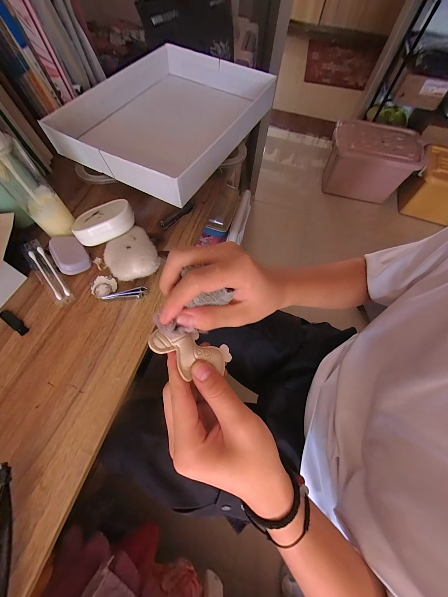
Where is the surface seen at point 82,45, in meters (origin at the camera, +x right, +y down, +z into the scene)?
(-0.228, -0.407, 0.371)

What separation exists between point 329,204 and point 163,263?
141.7cm

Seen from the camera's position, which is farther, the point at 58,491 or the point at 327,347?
the point at 327,347

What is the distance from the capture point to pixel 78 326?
0.288 metres

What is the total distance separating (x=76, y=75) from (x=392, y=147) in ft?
5.249

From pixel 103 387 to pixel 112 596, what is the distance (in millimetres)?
457

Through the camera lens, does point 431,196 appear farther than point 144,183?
Yes

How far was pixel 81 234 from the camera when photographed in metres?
0.297

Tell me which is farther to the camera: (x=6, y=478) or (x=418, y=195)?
(x=418, y=195)

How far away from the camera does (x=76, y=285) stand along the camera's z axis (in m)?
0.311

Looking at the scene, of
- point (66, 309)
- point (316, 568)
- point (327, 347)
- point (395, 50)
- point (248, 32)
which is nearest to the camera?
point (316, 568)

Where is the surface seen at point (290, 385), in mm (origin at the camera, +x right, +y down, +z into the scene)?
(122, 161, 424)

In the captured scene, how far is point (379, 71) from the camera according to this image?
1577 mm

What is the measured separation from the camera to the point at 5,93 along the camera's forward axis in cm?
32.4

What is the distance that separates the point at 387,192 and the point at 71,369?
174.2 cm

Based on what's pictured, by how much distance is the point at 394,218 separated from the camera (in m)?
1.442

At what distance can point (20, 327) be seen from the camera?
0.935 ft

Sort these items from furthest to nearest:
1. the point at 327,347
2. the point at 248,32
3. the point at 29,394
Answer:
the point at 248,32 > the point at 327,347 > the point at 29,394

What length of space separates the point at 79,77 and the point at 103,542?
2.869ft

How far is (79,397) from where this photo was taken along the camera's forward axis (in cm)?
25.5

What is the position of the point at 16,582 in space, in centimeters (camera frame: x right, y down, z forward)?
(-17.3, 23.8, 19.3)

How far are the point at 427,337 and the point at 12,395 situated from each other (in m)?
0.454

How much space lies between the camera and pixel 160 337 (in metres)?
0.187
